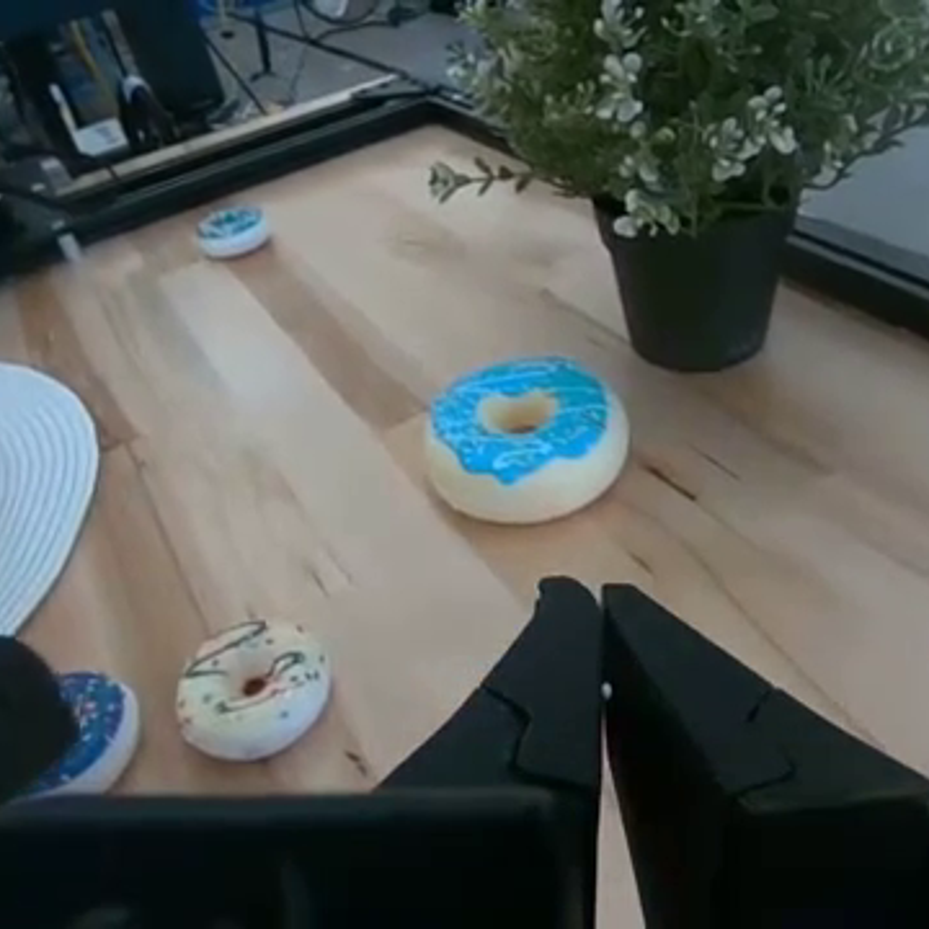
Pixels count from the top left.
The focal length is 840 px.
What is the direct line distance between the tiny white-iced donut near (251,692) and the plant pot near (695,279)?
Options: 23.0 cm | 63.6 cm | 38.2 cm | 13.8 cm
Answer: 23.0 cm
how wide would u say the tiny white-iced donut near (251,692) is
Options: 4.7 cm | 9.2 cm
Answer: 4.7 cm
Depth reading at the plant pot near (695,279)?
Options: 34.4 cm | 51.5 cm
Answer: 34.4 cm
